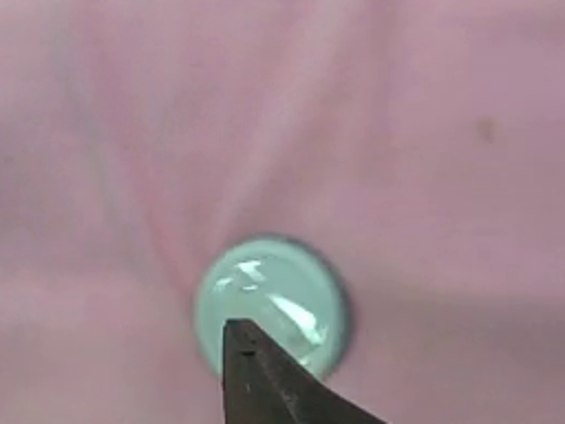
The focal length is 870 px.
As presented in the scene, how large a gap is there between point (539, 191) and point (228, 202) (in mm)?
79

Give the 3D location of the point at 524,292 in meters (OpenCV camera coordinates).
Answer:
(0.052, 0.018, 0.204)

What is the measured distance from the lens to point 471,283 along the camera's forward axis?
0.21m

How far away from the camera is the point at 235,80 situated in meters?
0.23

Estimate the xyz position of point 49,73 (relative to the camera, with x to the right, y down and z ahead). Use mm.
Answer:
(-73, -44, 266)

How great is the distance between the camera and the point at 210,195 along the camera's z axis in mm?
241

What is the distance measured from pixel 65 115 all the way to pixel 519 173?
0.446 ft

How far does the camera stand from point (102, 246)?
26.2cm

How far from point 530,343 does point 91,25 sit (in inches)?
5.88

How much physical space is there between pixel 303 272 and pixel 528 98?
68 mm

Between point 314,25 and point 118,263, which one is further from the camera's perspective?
point 118,263

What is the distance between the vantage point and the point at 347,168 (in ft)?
0.72

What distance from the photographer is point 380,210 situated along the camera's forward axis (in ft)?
0.71

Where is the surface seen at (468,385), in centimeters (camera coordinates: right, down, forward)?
(4.3, 4.0, 21.2)

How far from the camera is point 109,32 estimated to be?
9.95 inches

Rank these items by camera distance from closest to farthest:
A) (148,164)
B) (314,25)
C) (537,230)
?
1. (537,230)
2. (314,25)
3. (148,164)

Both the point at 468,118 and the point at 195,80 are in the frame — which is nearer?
the point at 468,118

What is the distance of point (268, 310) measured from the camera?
0.761 ft

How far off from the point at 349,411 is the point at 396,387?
0.12 m

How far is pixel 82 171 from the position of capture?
0.26 m

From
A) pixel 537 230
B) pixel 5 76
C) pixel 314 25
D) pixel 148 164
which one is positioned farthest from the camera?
pixel 5 76

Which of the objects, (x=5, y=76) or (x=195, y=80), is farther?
(x=5, y=76)

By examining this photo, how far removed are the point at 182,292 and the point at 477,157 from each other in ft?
0.30
